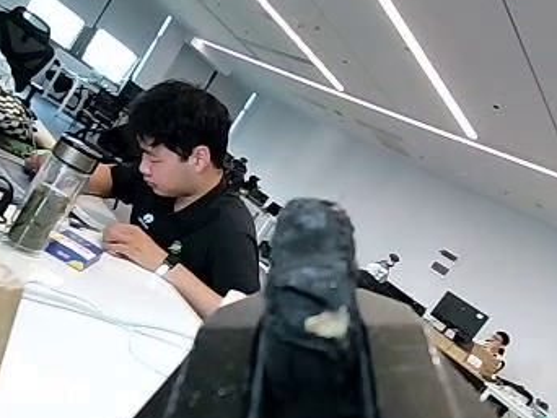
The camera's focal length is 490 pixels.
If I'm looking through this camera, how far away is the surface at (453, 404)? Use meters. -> 0.059
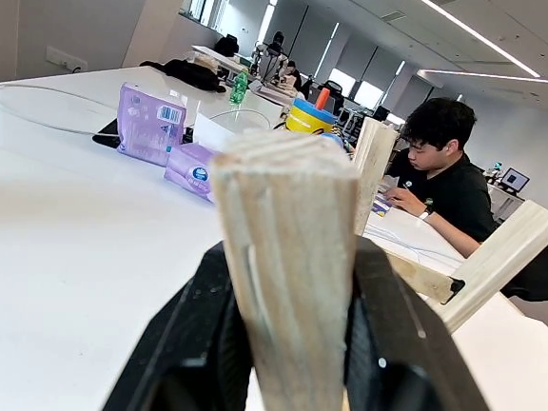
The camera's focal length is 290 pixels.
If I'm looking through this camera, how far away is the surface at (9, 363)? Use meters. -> 0.195
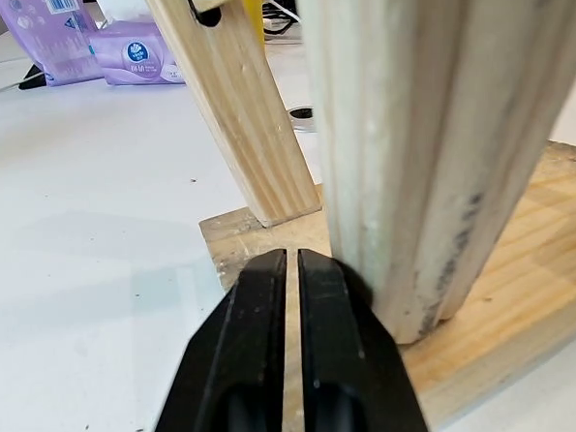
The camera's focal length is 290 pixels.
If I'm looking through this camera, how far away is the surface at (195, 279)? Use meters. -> 0.166
